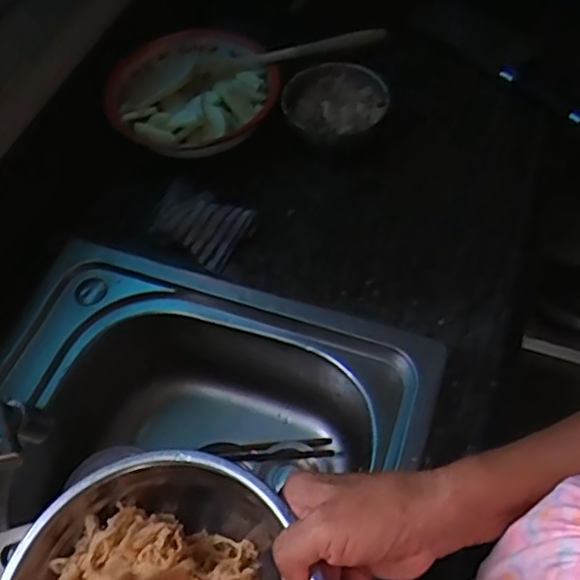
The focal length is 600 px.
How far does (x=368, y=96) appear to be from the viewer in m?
0.70

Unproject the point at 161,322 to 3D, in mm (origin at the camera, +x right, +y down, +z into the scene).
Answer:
(-138, 34, 643)

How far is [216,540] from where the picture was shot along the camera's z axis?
1.242ft

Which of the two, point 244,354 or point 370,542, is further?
point 244,354

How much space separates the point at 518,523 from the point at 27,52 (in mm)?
606

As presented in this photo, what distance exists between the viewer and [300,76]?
28.20 inches

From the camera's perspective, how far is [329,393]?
0.68m

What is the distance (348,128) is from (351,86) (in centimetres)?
6.4

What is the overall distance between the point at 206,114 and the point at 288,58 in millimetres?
133

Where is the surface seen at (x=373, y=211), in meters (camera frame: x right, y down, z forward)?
(0.093, -0.087, 0.669)

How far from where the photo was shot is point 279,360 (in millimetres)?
665

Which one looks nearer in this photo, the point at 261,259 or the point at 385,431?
the point at 385,431

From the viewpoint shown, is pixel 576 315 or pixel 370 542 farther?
pixel 576 315

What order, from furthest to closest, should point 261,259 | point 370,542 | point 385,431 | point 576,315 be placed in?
point 576,315
point 261,259
point 385,431
point 370,542

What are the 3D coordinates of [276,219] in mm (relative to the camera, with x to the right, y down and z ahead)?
(-14, -77, 654)

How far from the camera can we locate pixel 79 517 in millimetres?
385

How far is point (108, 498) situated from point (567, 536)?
0.869ft

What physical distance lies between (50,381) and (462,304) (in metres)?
0.42

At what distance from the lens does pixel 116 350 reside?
2.138ft

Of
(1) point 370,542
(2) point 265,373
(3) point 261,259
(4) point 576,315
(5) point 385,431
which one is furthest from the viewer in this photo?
(4) point 576,315

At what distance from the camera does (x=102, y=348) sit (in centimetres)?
64.5

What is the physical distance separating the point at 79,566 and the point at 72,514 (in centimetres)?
4.3

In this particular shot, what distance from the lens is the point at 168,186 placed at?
2.225 ft
